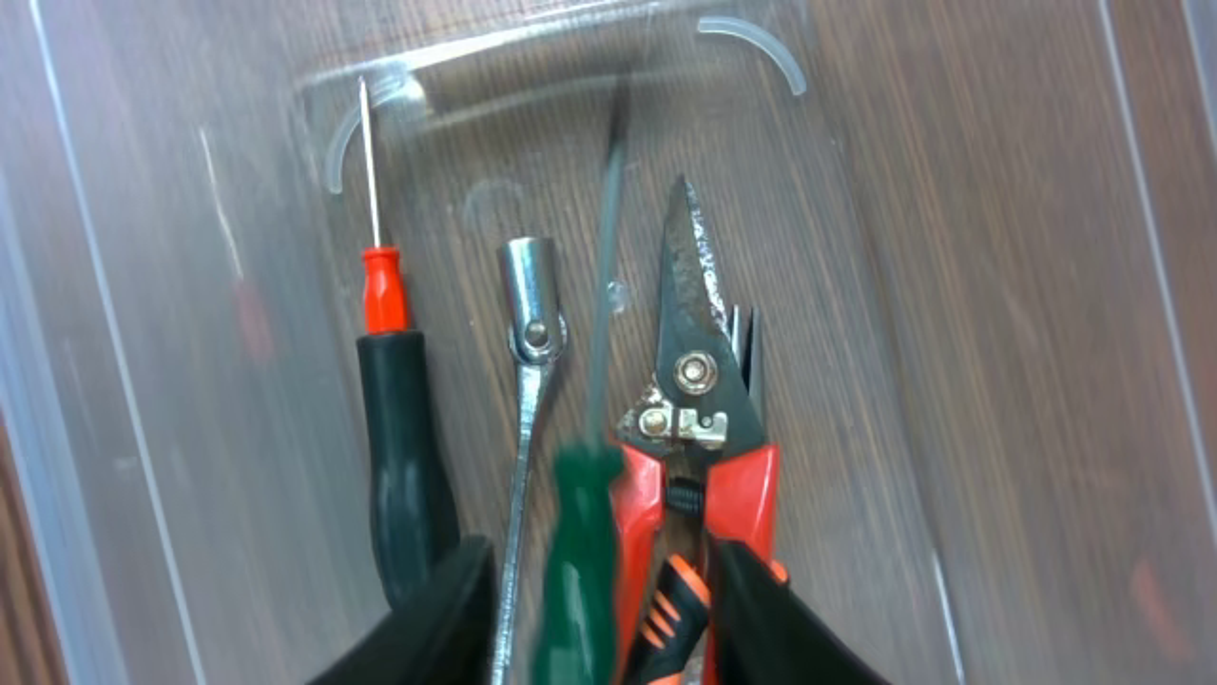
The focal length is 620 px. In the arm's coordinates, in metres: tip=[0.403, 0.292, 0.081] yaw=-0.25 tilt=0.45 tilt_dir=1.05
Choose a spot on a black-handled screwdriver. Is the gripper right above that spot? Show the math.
Black-handled screwdriver: pixel (415, 531)
Where the gripper would land: (566, 462)
Gap right in the picture ≈ -0.040 m
Gap up in the picture ≈ -0.014 m
Picture right, in the arm's axes = (cos(yaw), sin(yaw)) = (cos(-0.25), sin(-0.25)) = (0.969, -0.247)
Picture up, in the arm's axes = (-sin(yaw), cos(yaw)) = (0.247, 0.969)
Move = gap right × picture right + gap up × picture up = -0.040 × (0.969, -0.247) + (-0.014) × (0.247, 0.969) = (-0.042, -0.004) m
Goal = tip + move = (0.403, 0.292) + (-0.042, -0.004) = (0.361, 0.288) m
Distance to move = √((-0.042)² + (-0.004)²) = 0.042 m
Lined up (within 0.02 m)? 0.042 ≥ 0.02, so no
